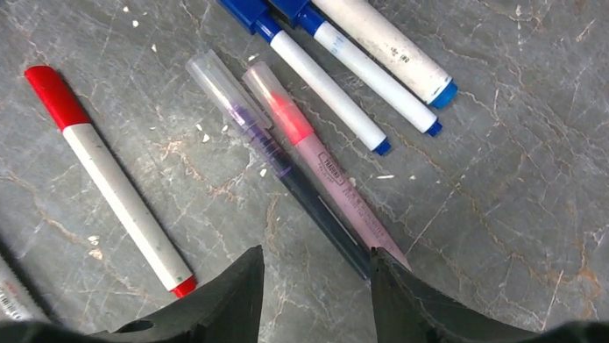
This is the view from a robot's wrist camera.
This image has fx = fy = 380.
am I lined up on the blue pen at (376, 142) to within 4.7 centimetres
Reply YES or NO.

YES

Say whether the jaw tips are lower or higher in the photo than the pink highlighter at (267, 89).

The jaw tips are lower in the photo.

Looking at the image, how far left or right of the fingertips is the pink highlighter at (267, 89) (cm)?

My estimate is 2.3 centimetres to the left.

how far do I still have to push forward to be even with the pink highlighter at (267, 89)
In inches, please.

Around 2.7 inches to go.

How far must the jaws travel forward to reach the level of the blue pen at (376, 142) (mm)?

53 millimetres forward.

